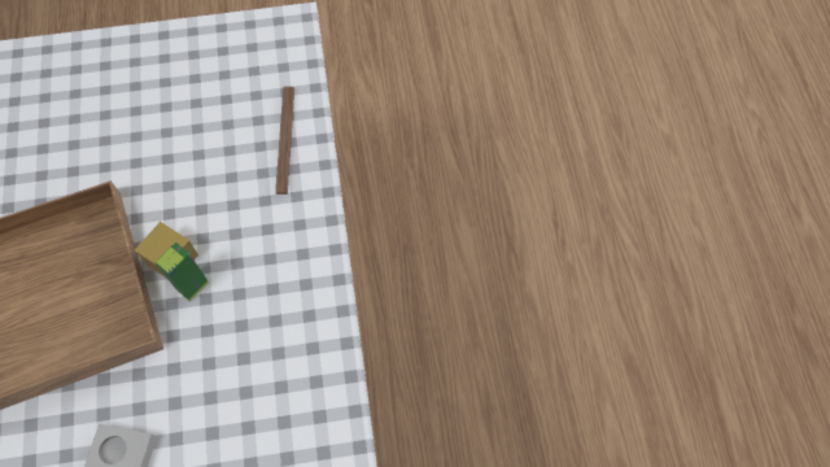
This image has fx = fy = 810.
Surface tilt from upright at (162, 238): 90 degrees
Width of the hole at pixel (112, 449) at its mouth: 1.0 inches
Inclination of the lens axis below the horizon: 66 degrees
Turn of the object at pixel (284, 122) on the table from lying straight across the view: 90 degrees
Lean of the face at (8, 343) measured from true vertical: 90 degrees
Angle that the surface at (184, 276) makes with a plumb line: 0 degrees
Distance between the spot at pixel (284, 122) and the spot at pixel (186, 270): 8.1 inches
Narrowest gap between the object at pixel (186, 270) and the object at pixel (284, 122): 4.4 inches
